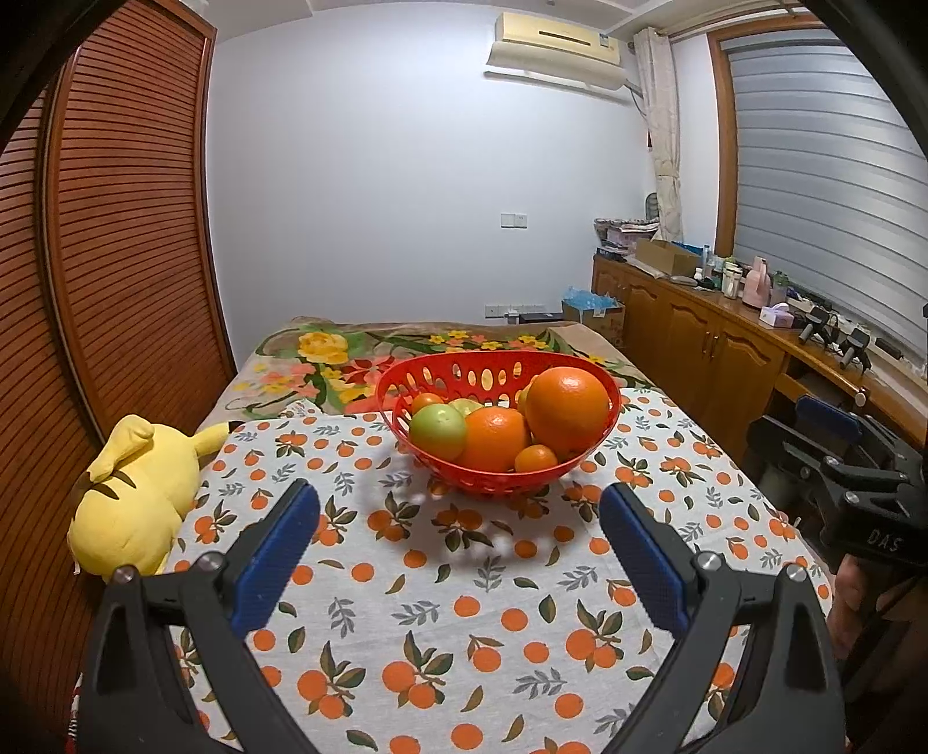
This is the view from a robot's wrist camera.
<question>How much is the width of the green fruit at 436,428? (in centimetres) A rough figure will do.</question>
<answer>5 cm, roughly.</answer>
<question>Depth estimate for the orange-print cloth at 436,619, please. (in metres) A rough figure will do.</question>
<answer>Maybe 0.24 m.</answer>
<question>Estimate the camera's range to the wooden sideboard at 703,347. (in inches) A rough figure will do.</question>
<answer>The depth is 53 in.</answer>
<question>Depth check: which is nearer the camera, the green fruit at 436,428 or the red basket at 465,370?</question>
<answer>Looks like the green fruit.</answer>
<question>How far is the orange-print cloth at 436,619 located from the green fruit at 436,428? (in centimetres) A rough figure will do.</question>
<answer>About 16 cm, straight-line.</answer>
